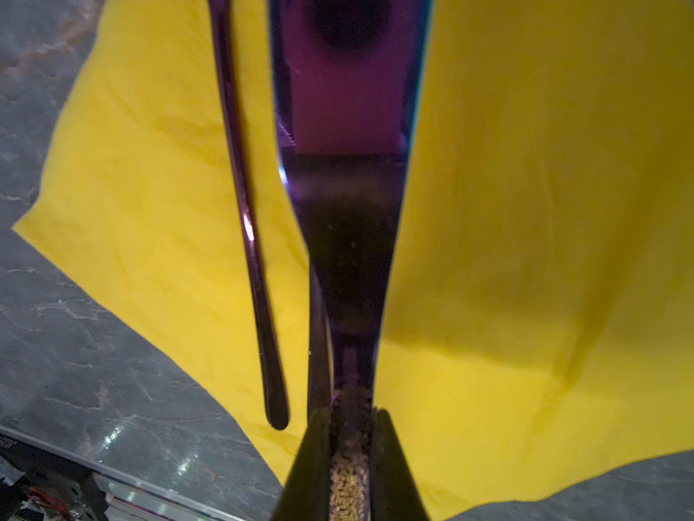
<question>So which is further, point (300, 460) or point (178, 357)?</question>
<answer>point (178, 357)</answer>
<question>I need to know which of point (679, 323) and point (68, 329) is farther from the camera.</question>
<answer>point (68, 329)</answer>
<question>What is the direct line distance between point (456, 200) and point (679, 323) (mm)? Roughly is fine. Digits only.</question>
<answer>63</answer>
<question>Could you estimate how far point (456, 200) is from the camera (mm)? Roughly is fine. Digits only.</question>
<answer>87</answer>
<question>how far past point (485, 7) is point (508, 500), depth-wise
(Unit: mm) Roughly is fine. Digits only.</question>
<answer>75</answer>
